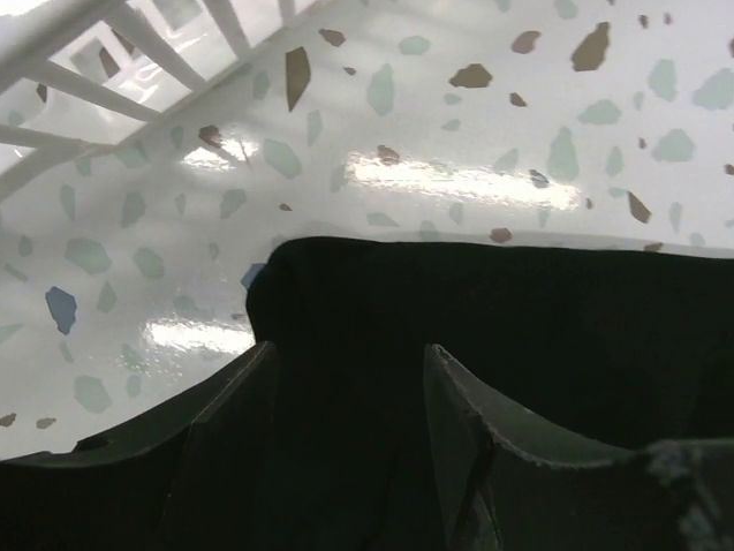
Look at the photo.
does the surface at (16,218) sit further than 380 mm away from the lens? No
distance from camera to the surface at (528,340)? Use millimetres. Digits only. 202
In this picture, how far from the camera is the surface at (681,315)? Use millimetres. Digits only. 211
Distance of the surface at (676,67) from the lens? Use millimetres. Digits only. 209
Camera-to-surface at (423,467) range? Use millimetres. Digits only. 217
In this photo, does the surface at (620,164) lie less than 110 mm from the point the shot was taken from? No
